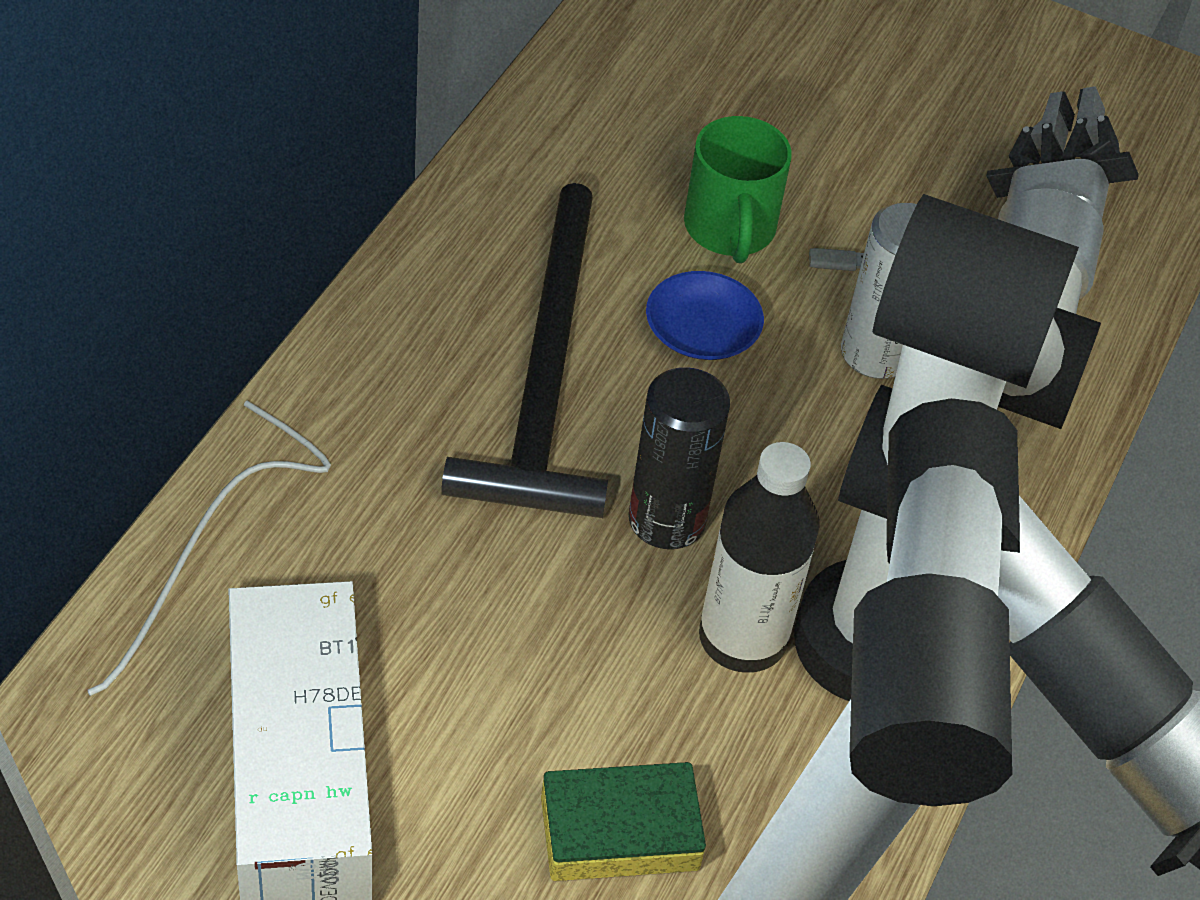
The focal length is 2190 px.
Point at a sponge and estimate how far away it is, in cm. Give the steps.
Location: (622, 821)
Endpoints: (544, 826), (700, 815)
Size in the image = sqrt((700 - 544)^2 + (826 - 815)^2) = 156 px
Actual size: about 9.5 cm
Distance = focal length * actual size / size in the image = 2190 * 9.5 / 156 = 133.4 cm
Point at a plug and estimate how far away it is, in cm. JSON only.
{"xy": [835, 259], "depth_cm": 164.6}
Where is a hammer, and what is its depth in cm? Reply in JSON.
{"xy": [541, 391], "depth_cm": 151.7}
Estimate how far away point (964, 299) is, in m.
1.06
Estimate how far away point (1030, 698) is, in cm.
248.4
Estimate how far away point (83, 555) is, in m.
2.04
